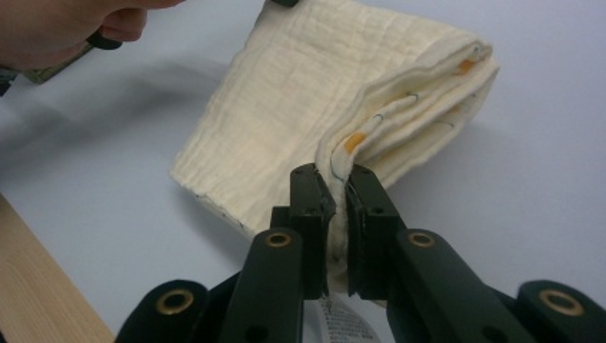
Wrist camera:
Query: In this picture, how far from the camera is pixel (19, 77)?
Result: About 0.316 m
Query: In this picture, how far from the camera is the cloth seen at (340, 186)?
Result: About 0.096 m
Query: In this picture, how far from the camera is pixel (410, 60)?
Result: About 0.133 m
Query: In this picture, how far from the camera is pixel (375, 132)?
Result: About 0.105 m
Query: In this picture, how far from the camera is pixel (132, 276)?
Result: About 0.178 m
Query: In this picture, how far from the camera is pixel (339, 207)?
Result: About 0.093 m
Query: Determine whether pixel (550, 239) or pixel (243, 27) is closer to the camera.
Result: Pixel (550, 239)
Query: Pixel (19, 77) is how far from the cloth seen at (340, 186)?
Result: About 0.387 m
